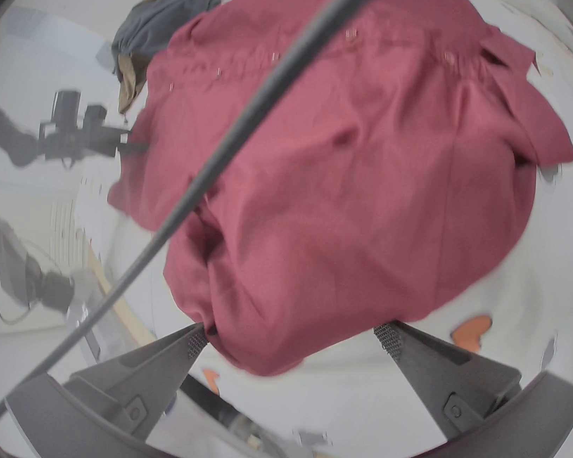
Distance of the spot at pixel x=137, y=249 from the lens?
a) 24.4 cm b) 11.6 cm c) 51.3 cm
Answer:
a
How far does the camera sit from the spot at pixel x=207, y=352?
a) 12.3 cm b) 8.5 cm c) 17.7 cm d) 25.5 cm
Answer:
c
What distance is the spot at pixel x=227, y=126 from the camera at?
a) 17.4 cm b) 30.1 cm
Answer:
a
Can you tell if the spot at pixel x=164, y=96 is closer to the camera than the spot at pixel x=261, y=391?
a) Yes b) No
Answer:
b
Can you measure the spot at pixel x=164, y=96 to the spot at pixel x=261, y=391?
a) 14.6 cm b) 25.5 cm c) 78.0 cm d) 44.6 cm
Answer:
d
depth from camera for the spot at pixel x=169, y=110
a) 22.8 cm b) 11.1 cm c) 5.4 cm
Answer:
a
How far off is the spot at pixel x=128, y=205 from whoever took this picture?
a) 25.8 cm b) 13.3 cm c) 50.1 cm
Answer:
a
